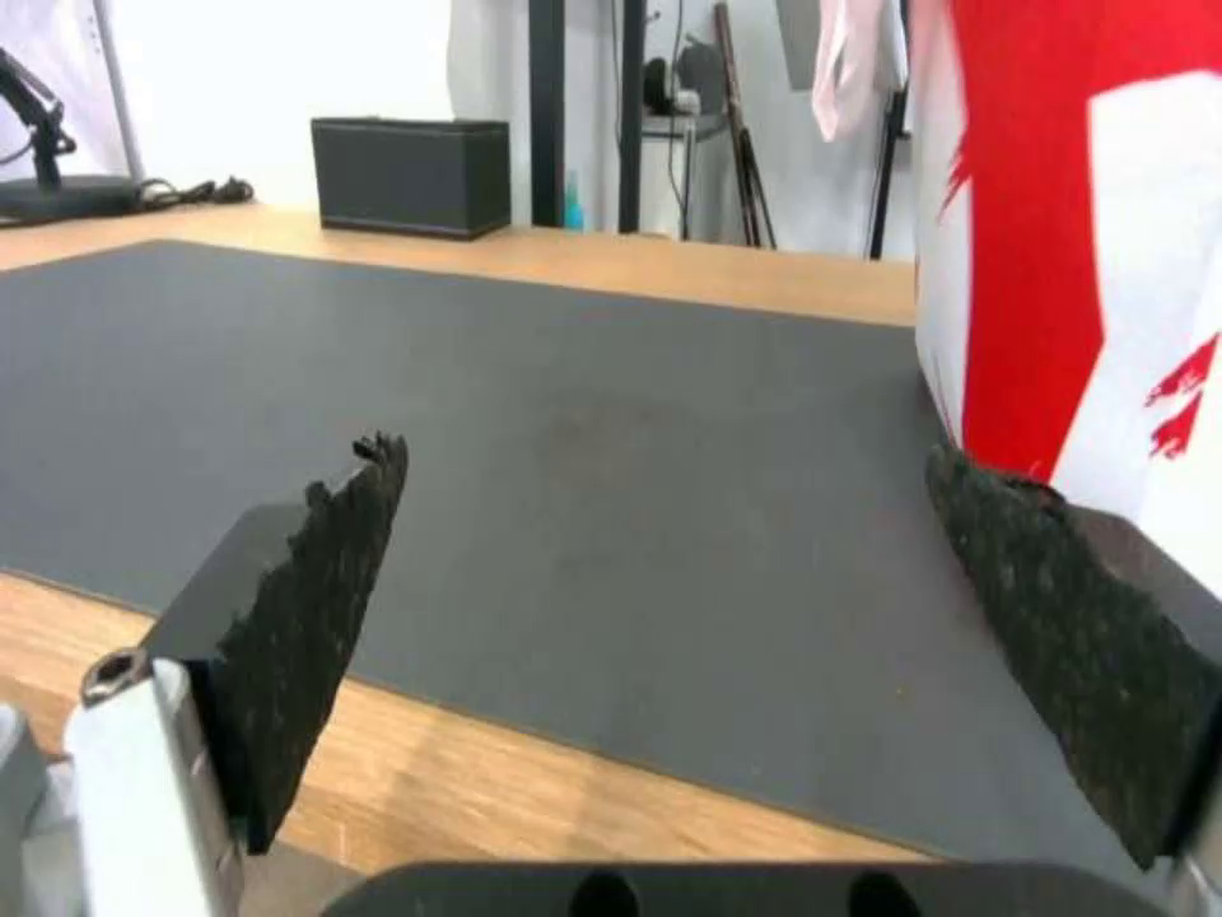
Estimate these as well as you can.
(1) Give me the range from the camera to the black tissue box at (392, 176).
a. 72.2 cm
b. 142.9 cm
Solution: a
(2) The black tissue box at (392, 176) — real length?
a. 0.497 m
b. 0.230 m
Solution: b
